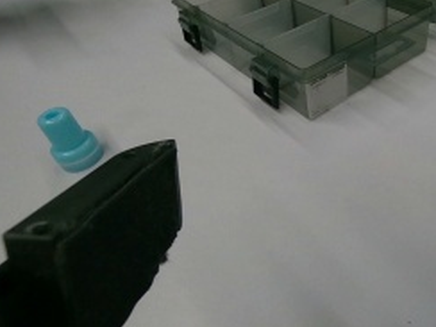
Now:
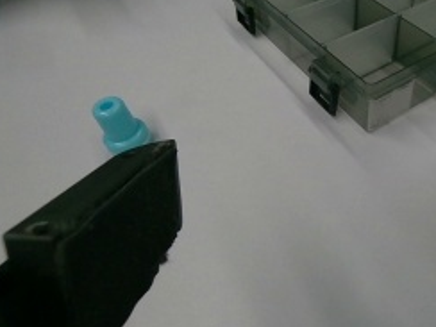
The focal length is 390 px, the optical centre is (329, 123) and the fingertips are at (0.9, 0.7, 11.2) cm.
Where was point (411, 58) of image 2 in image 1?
[345, 49]
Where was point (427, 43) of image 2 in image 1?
[360, 38]
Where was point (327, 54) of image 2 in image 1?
[266, 51]
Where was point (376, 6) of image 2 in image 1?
[310, 11]
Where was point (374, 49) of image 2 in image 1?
[311, 46]
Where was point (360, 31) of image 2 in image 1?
[295, 29]
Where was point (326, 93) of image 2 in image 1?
[267, 88]
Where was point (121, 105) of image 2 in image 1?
[67, 114]
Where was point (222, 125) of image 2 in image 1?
[171, 130]
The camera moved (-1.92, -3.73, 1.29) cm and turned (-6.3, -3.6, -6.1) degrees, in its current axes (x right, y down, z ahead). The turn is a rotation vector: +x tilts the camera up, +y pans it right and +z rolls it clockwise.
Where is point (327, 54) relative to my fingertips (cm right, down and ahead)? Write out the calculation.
In image 1: (266, 51)
Lens distortion: small
With the camera's turn undone = (266, 51) rotated by (6.3, 3.6, 6.1) degrees = (300, 1)
Parallax in y = 1 - 54 = -53 px
Pixels from centre = 1 - 123 = -122 px
Depth = (focal length * move down - pixels from centre * move ahead) / parallax = (390 * (-3.73) - (-122) * 1.29) / (-53) = (-1454.7 - (-157.38)) / (-53) = -1297.32 / (-53) = 24.5 cm
Right of the camera = (x - centre x) * depth / focal length = (327 - 329) * 24.5 / 390 = -0.1 cm
Down from the camera = (y - centre y) * depth / focal length = (54 - 123) * 24.5 / 390 = -4.3 cm
From the fingertips = (right, down, depth) - fingertips = (-0.1, -4.3, 24.5) - (0.9, 0.7, 11.2) = (-1.0, -5.0, 13.3) cm
Between the fingers? no
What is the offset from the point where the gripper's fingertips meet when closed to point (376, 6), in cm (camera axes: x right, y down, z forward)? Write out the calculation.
In image 1: (310, 11)
Lens distortion: small
With the camera's turn undone = (310, 11) rotated by (6.3, 3.6, 6.1) degrees = (349, -37)
Parallax in y = -37 - 6 = -43 px
Pixels from centre = -37 - 123 = -160 px
Depth = (focal length * move down - pixels from centre * move ahead) / parallax = (390 * (-3.73) - (-160) * 1.29) / (-43) = (-1454.7 - (-206.4)) / (-43) = -1248.3 / (-43) = 29.0 cm
Right of the camera = (x - centre x) * depth / focal length = (376 - 329) * 29.0 / 390 = 3.5 cm
Down from the camera = (y - centre y) * depth / focal length = (6 - 123) * 29.0 / 390 = -8.7 cm
From the fingertips = (right, down, depth) - fingertips = (3.5, -8.7, 29.0) - (0.9, 0.7, 11.2) = (2.6, -9.4, 17.8) cm
Between the fingers? no
